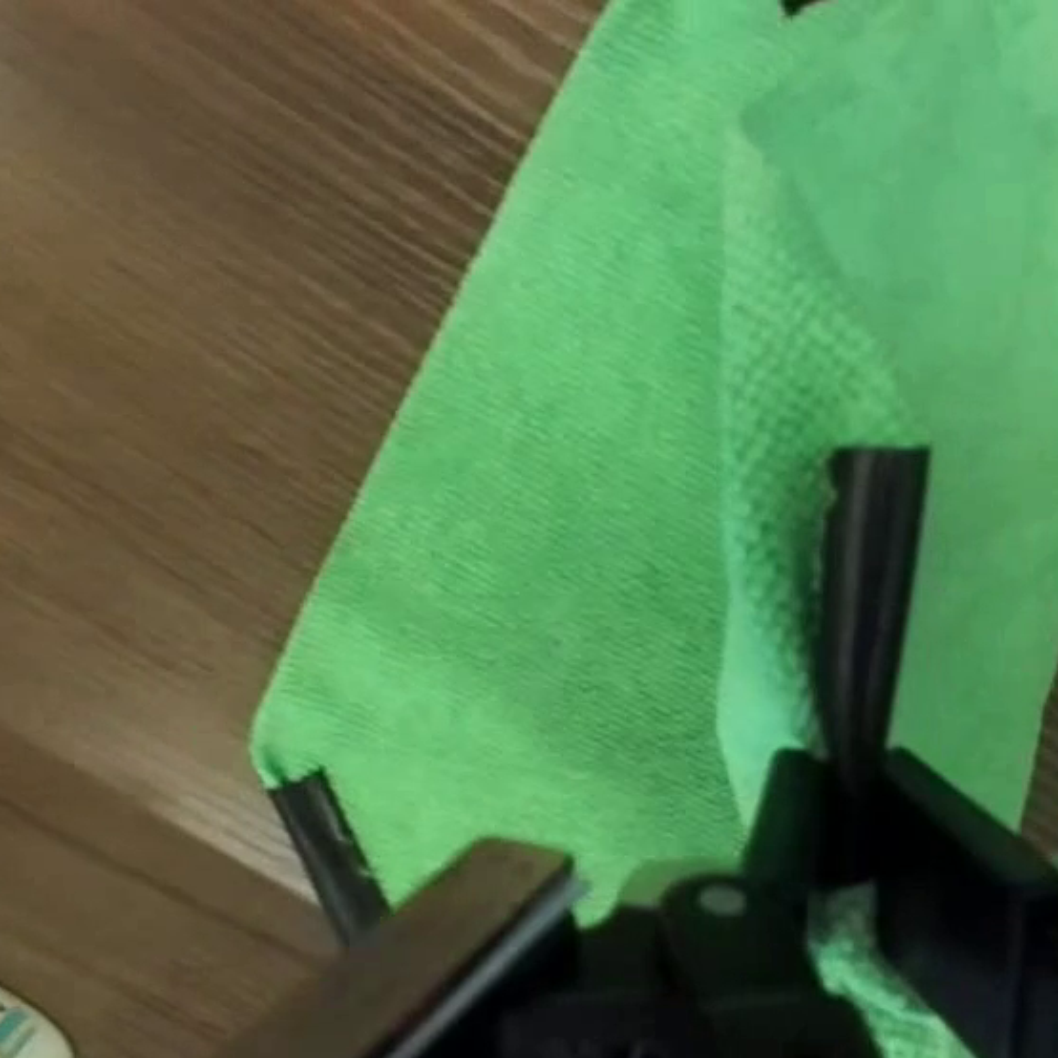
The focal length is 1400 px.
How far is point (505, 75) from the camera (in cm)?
25.9
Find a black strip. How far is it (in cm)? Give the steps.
Location: (871, 573)
Edges: (848, 801), (879, 447)
Span in the image = √((879 - 848)² + (801 - 447)²) = 355 px
Real span ≈ 4.0 cm
Distance = focal length × real span / span in the image = 1400 × 4.0 / 355 = 15.8 cm
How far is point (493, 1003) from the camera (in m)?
0.11
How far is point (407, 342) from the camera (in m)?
0.28
